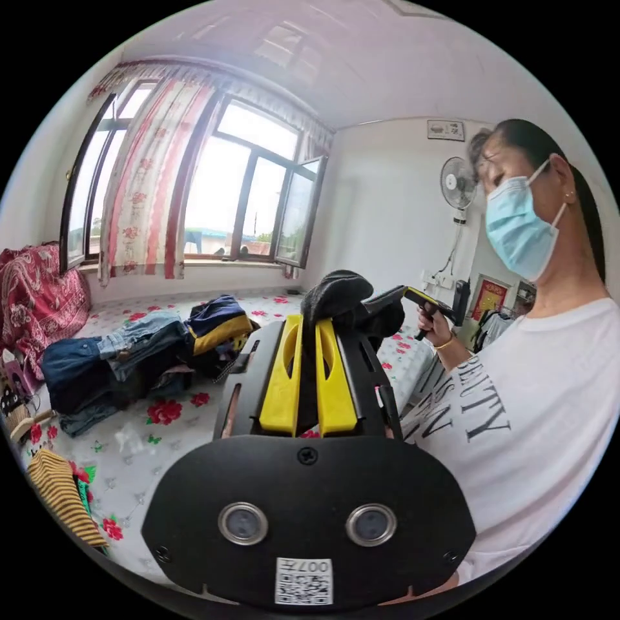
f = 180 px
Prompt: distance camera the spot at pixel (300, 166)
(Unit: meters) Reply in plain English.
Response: From the lens, the spot at pixel (300, 166) is about 2.06 m away.

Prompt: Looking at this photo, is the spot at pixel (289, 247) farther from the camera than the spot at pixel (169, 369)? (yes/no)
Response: Yes

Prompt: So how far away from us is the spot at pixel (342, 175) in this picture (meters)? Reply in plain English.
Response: From where the picture was taken, the spot at pixel (342, 175) is about 2.08 m away.

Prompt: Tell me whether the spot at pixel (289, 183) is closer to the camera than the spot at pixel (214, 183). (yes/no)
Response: No

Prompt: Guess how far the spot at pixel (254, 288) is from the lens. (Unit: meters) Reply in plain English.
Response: The camera is separated from the spot at pixel (254, 288) by 2.45 m.

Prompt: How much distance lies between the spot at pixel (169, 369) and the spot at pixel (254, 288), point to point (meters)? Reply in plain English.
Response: Taking depth into account, the spot at pixel (169, 369) and the spot at pixel (254, 288) are 1.89 m apart.

